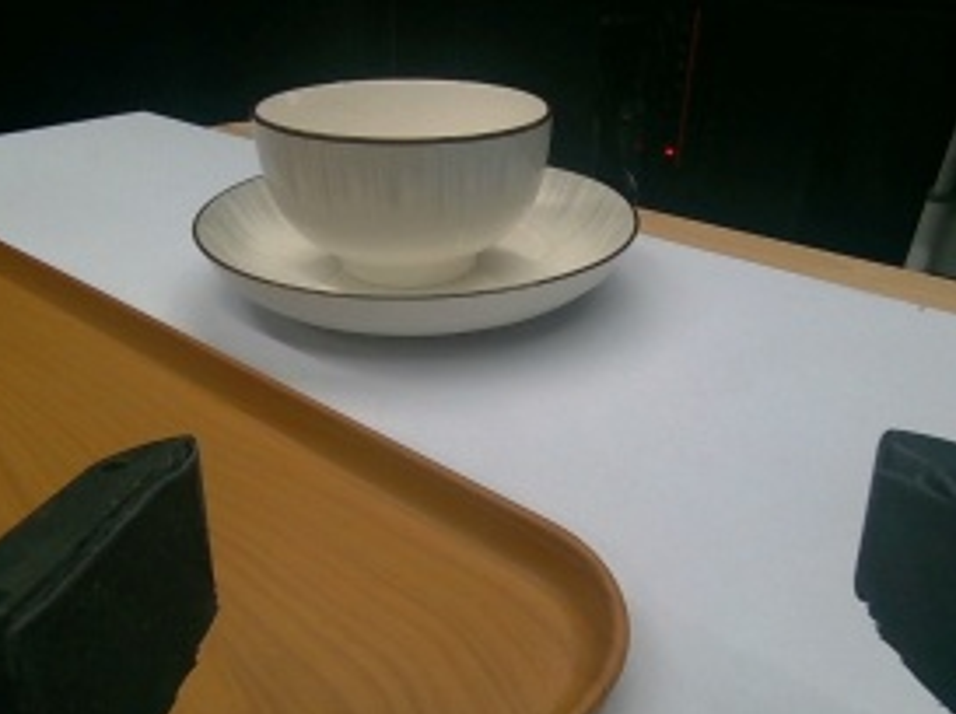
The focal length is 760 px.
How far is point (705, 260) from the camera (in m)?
0.359
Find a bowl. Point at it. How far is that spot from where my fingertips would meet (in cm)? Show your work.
Where the fingertips would meet: at (528, 463), depth ≈ 11.2 cm
Bowl: at (404, 159), depth ≈ 24.6 cm
Ahead = object depth - fingertip depth = 24.6 - 11.2 = 13.4 cm
Right of the fingertips ≈ -2.9 cm
Down from the fingertips ≈ -9.1 cm
Distance = sqrt(ahead^2 + right^2 + down^2) = sqrt(13.4^2 + (-2.9)^2 + (-9.1)^2) = 16.5 cm
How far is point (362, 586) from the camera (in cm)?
17.6
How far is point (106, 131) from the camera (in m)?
0.558
